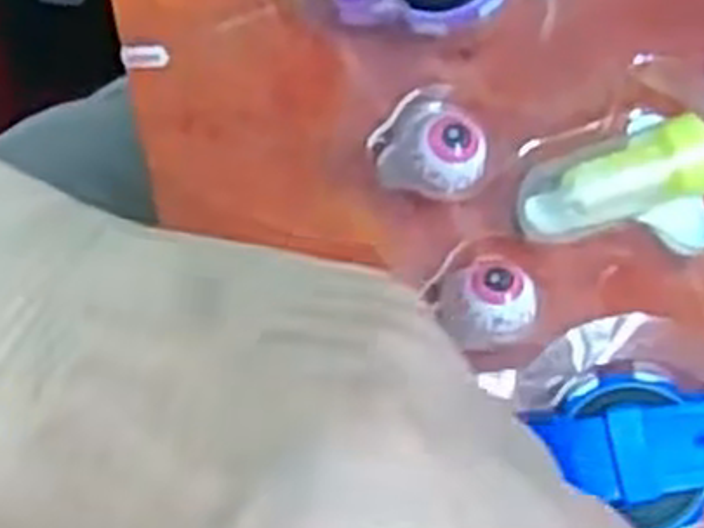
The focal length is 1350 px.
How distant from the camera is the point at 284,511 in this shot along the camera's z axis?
184 millimetres

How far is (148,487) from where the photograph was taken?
0.628 ft

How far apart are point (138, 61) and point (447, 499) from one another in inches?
6.88

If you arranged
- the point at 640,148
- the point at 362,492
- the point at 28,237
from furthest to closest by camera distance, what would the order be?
the point at 640,148
the point at 28,237
the point at 362,492

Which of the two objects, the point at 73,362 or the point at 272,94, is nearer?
the point at 73,362

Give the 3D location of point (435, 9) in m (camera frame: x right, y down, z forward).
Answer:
(0.020, -0.060, 0.320)

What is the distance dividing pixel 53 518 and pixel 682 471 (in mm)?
141

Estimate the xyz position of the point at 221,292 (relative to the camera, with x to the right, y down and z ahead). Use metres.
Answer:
(-0.020, 0.005, 0.211)

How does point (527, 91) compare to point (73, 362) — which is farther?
point (527, 91)

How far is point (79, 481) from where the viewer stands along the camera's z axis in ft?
0.64

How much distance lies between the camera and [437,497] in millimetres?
191

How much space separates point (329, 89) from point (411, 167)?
0.04 m

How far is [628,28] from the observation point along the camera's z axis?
1.072 ft

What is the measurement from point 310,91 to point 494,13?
4.8 centimetres

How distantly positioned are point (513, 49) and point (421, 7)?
26mm

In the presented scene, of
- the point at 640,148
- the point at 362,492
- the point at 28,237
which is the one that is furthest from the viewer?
the point at 640,148

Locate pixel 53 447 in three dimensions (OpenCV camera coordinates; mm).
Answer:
(-44, 27, 198)

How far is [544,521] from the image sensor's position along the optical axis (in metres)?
0.20

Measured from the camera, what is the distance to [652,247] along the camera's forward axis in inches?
12.42

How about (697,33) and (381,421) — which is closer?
(381,421)

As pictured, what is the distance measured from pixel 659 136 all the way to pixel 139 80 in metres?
0.12

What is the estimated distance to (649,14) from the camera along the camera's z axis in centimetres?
32.6

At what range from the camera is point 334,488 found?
18.6cm
